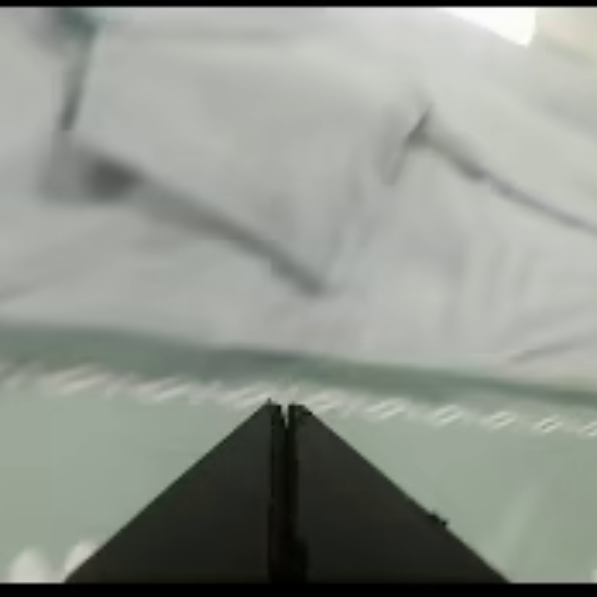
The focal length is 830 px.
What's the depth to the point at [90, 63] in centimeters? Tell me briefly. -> Roughly 29.0 cm.
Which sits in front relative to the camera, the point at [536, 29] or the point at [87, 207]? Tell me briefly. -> Pretty sure it's the point at [87, 207].
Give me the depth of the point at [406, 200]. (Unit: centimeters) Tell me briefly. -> Somewhere near 36.7 cm.
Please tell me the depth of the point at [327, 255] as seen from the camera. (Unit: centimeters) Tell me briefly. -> It's roughly 34.2 cm from the lens.
